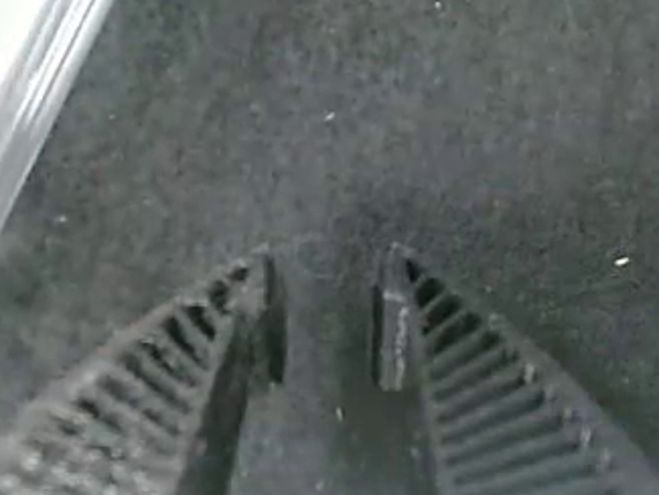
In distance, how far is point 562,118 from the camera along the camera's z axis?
0.456ft

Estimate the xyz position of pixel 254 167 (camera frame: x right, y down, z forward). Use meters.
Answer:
(-0.012, -0.013, 0.144)

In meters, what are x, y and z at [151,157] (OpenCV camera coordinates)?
(-0.028, -0.014, 0.144)

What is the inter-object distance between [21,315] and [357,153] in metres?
0.06

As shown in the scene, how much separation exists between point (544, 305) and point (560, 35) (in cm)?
4.1

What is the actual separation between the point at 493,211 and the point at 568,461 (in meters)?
0.05

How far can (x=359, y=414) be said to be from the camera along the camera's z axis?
0.14 metres

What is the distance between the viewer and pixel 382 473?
0.455 ft

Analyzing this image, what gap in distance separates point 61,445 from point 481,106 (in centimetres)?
7.9

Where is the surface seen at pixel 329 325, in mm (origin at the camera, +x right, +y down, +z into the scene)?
(0, 11, 137)

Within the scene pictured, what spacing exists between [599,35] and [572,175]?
0.02 metres

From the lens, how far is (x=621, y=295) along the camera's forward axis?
14.0 centimetres

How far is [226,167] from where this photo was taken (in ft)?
0.47

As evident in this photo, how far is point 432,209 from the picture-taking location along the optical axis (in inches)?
5.58

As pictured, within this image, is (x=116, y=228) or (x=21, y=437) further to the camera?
(x=116, y=228)

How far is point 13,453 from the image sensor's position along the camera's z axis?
9.5cm

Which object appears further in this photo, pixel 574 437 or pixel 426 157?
pixel 426 157

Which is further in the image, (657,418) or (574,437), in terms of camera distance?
(657,418)

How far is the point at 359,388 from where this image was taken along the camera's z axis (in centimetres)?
13.8

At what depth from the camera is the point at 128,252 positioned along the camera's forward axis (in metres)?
0.14

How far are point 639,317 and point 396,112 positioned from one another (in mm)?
48
